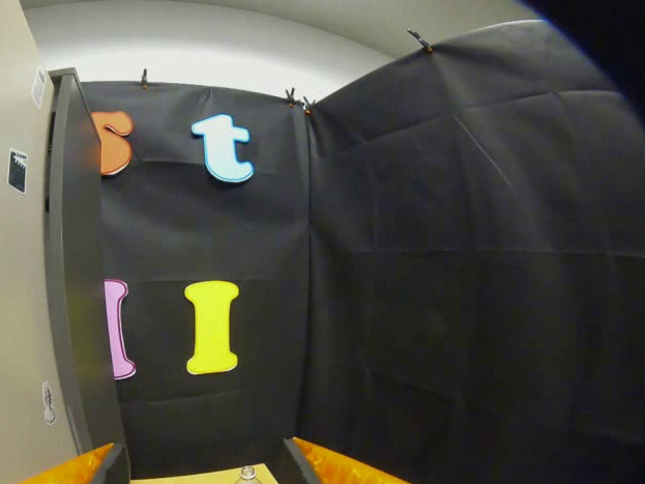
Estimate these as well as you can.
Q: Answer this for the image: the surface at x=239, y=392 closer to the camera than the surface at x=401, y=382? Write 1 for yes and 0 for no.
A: 0
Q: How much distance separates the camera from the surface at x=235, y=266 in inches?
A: 39.4
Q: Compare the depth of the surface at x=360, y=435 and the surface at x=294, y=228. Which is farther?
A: surface at x=294, y=228
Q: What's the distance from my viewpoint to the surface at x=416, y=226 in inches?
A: 33.7
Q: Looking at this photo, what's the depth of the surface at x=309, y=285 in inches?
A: 45.6
